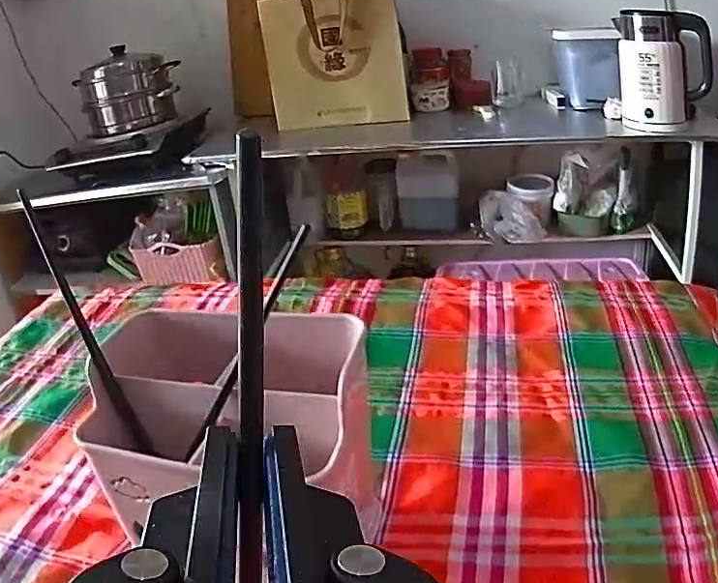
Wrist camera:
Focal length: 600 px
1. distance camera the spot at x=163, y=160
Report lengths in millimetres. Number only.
1321
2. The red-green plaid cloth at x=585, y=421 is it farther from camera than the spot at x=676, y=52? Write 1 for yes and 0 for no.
0
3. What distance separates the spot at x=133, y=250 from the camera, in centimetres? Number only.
136.1
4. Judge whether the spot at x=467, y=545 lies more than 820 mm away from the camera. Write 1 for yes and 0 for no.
0
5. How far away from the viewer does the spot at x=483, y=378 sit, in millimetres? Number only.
486
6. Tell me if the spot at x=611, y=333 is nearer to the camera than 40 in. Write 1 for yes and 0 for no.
1
